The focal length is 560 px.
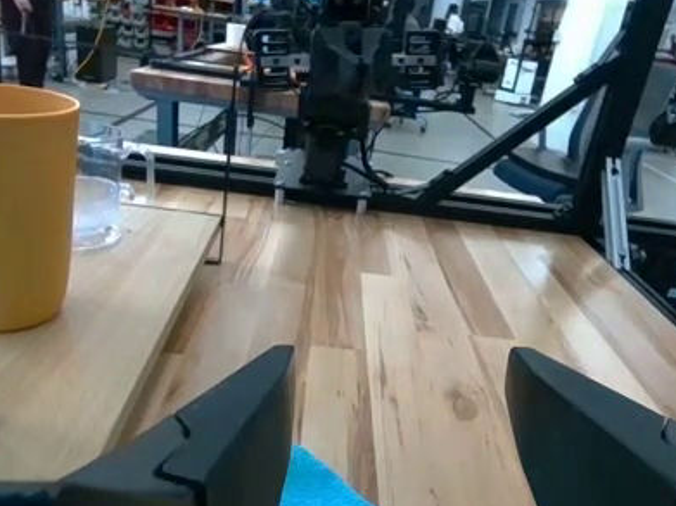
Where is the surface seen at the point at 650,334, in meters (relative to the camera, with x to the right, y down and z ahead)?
(0.295, 0.076, 0.511)

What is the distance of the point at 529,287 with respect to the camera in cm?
58.1

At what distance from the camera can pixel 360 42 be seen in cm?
56.3

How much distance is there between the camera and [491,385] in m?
0.402

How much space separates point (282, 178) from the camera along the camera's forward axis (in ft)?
2.450

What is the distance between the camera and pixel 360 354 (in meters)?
0.419

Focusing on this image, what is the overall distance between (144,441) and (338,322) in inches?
15.64

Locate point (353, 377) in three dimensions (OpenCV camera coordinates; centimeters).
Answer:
(1.1, 8.8, 39.0)

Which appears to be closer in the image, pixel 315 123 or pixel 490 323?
pixel 490 323

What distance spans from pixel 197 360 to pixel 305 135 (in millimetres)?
428

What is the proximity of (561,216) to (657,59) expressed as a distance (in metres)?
0.236

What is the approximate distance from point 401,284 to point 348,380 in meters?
0.178

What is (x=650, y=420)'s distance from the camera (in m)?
0.073

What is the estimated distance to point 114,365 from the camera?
289mm

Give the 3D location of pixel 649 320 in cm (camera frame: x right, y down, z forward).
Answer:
(30.9, 6.7, 53.9)

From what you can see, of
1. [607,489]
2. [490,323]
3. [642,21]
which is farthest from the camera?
[642,21]

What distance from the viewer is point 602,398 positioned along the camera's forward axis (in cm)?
8.0

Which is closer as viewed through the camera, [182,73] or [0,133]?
[0,133]

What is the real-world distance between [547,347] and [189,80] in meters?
1.563

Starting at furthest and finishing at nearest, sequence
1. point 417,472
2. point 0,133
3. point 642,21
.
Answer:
point 642,21 > point 417,472 > point 0,133

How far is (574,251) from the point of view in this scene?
0.707 meters

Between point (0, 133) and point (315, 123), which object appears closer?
point (0, 133)

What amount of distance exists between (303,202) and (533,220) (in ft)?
1.042
